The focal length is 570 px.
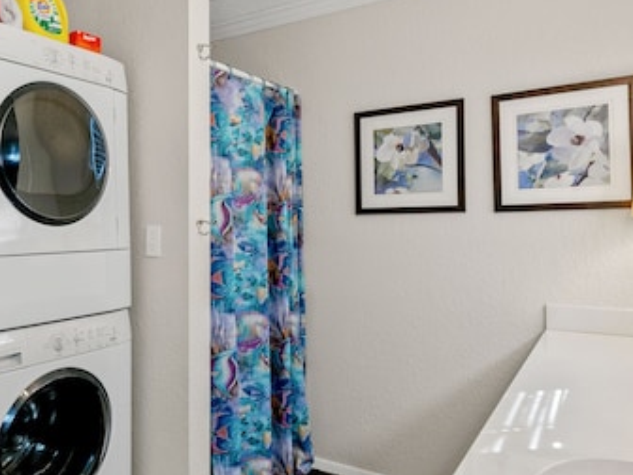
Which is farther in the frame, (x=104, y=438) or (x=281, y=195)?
(x=281, y=195)

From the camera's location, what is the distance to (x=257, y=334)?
255 cm

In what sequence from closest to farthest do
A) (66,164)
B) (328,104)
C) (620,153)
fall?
(66,164), (620,153), (328,104)

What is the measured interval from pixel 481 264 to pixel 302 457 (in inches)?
49.9

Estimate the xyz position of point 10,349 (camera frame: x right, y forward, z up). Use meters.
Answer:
(-0.93, 1.57, -0.34)

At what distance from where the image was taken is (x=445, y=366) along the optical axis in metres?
2.68

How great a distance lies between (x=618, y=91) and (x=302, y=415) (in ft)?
6.28

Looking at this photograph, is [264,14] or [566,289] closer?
[566,289]

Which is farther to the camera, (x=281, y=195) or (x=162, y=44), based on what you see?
(x=281, y=195)

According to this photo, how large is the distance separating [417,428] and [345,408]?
0.35 metres

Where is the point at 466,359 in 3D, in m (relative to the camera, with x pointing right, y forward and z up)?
(0.63, 2.64, -0.54)

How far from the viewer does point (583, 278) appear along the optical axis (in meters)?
2.46

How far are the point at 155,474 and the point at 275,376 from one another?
2.80 feet

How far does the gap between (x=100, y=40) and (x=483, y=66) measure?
63.3 inches

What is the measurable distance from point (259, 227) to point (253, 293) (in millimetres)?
298

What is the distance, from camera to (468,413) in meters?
2.65

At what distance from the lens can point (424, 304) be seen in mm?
2721

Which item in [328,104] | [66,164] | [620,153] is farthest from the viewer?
[328,104]

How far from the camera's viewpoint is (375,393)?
281 cm

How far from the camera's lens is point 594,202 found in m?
2.44

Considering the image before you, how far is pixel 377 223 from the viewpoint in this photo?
2822 mm

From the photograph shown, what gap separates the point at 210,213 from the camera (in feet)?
7.25

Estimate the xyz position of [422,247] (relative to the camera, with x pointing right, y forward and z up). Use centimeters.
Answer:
(46, 273, -5)
